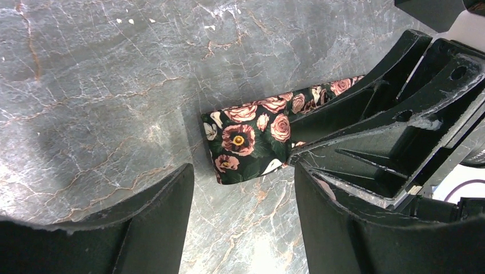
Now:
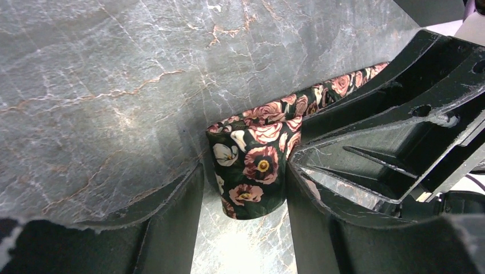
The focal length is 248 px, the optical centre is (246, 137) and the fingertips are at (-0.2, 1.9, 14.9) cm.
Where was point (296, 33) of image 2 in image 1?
[288, 45]
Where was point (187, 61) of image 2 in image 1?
[186, 70]
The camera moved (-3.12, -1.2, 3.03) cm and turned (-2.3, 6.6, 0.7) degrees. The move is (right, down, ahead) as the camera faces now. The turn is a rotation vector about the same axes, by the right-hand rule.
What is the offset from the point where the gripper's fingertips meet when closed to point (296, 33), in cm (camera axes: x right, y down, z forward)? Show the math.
Match in image 1: (288, 45)
Lens distortion: small
Corrected for the turn = (288, 45) rotated by (2.3, -6.6, -0.7) degrees = (258, 34)
Shift in x = 258 - 296 = -38 px
Pixels from centre = 258 - 246 = 12 px
Depth = (focal length * move right - pixels from centre * move ahead) / shift = (248 * (-3.12) - 12 * 3.03) / (-38) = (-773.76 - 36.36) / (-38) = -810.12 / (-38) = 21.3 cm
Right of the camera = (x - centre x) * depth / focal length = (296 - 246) * 21.3 / 248 = 4.3 cm
Down from the camera = (y - centre y) * depth / focal length = (33 - 137) * 21.3 / 248 = -8.9 cm
From the fingertips = (right, down, depth) - fingertips = (4.3, -8.9, 21.3) - (-0.2, 1.9, 14.9) = (4.5, -10.8, 6.4) cm
Between the fingers? no
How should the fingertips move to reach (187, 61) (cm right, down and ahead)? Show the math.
Match in image 1: (186, 70)
Lens distortion: small
Corrected for the turn = (186, 70) rotated by (2.3, -6.6, -0.7) degrees = (153, 58)
Shift in x = 153 - 187 = -34 px
Pixels from centre = 153 - 246 = -93 px
Depth = (focal length * move right - pixels from centre * move ahead) / shift = (248 * (-3.12) - (-93) * 3.03) / (-34) = (-773.76 - (-281.79)) / (-34) = -491.97 / (-34) = 14.5 cm
Right of the camera = (x - centre x) * depth / focal length = (187 - 246) * 14.5 / 248 = -3.4 cm
Down from the camera = (y - centre y) * depth / focal length = (61 - 137) * 14.5 / 248 = -4.4 cm
From the fingertips = (right, down, depth) - fingertips = (-3.4, -4.4, 14.5) - (-0.2, 1.9, 14.9) = (-3.2, -6.3, -0.4) cm
Between the fingers? no
